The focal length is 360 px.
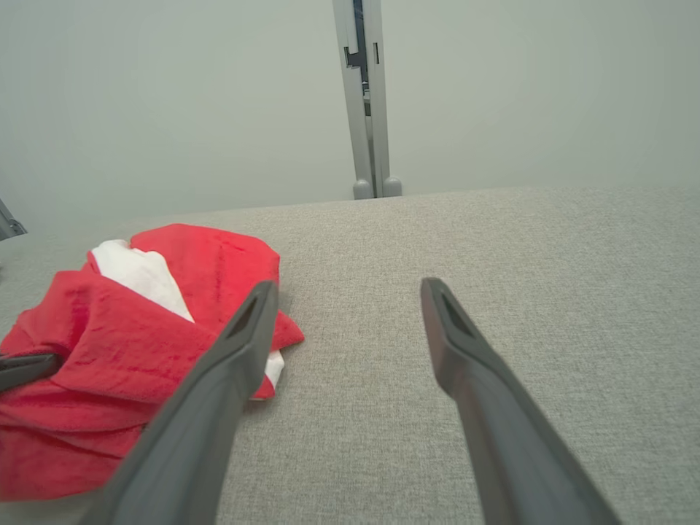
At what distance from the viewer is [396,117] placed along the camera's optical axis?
2.441 feet

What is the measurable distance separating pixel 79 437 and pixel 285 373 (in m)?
0.118

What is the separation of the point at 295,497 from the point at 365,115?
71.2cm

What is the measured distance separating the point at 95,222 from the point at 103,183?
12.7cm

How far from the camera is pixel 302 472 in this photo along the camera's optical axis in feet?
0.640

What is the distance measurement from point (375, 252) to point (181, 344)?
0.200 meters

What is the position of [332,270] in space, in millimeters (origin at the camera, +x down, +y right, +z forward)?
(7, -16, 330)

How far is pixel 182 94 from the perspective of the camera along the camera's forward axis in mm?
737

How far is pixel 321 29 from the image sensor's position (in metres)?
0.658

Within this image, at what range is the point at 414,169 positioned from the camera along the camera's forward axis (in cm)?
80.8

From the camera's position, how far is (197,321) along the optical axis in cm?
22.8

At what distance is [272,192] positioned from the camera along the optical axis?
2.826 feet

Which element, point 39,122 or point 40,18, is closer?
point 40,18

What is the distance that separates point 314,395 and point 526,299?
0.568 feet

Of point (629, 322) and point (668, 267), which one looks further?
point (668, 267)

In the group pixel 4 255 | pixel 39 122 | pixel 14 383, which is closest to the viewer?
pixel 14 383

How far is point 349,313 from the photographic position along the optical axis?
0.927ft

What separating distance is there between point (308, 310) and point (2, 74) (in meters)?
0.967

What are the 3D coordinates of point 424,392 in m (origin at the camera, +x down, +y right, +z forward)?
(0.081, 0.046, 0.223)

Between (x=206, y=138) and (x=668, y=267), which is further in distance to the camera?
(x=206, y=138)

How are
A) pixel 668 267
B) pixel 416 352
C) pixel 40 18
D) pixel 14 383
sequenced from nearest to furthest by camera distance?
pixel 14 383
pixel 416 352
pixel 668 267
pixel 40 18

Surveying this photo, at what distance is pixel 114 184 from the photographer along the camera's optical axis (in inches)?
34.32

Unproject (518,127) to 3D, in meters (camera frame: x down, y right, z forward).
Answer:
(-0.275, 0.343, 0.734)
